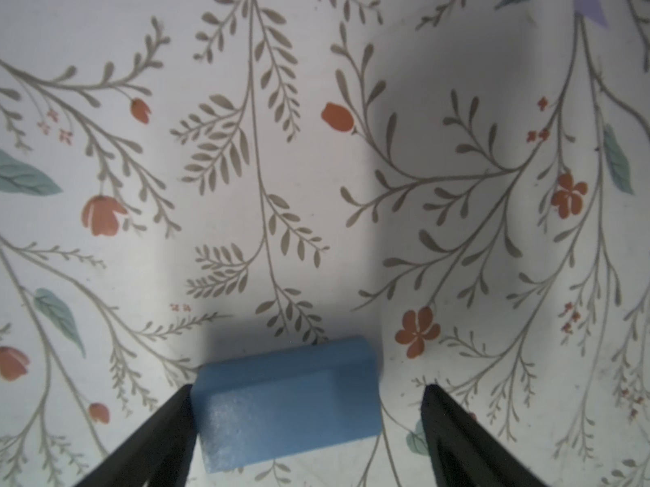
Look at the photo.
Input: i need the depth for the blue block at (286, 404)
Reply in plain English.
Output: The blue block at (286, 404) has a depth from the camera of 3.4 in.
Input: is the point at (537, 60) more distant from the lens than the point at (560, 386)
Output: no
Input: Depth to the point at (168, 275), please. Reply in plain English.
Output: The estimated depth of the point at (168, 275) from the camera is 3.5 in.
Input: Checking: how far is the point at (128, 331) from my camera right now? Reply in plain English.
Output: The depth of the point at (128, 331) is 3.5 in.
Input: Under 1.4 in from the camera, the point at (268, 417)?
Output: no
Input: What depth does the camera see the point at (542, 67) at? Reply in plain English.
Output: From where the picture was taken, the point at (542, 67) is about 3.9 in away.
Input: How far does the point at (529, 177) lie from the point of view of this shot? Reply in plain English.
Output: Seen from the camera, the point at (529, 177) lies at a depth of 4.2 in.
